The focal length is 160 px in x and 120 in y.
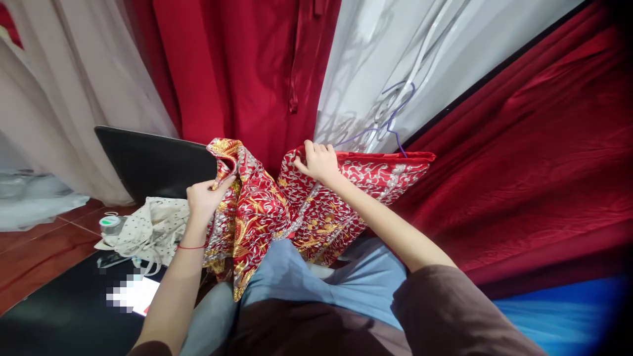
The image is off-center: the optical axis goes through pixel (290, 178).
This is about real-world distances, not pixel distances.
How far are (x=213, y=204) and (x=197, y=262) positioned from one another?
5.49 inches

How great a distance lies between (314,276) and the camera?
0.467m

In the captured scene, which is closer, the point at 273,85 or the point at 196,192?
the point at 196,192

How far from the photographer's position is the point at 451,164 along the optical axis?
41.6cm

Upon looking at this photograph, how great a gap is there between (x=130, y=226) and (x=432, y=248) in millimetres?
693

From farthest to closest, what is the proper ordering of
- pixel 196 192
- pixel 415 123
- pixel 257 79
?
pixel 415 123 → pixel 257 79 → pixel 196 192

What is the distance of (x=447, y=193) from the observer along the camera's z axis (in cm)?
41.3

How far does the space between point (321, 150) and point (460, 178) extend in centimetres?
37.3

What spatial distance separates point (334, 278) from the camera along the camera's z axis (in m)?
0.516

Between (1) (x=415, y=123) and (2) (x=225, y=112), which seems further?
(1) (x=415, y=123)

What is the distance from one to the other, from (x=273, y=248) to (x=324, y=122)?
0.668 meters

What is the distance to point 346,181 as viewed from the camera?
1.077 feet

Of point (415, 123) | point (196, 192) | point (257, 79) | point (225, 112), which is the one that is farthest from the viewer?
point (415, 123)

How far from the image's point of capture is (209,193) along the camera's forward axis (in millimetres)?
316

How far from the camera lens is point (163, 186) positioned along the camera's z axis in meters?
0.656

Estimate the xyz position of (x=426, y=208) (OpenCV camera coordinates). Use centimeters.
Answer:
(39.4, 11.5, 45.1)

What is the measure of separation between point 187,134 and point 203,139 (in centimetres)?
3.8

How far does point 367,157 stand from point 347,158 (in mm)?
50

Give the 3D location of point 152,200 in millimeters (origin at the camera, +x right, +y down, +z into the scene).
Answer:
(-414, 85, 467)

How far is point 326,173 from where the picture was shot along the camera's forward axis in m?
0.333

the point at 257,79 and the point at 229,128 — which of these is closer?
the point at 257,79

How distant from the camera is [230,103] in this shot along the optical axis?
0.383m

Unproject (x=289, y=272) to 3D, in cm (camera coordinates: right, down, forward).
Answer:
(-0.3, 36.1, 45.3)
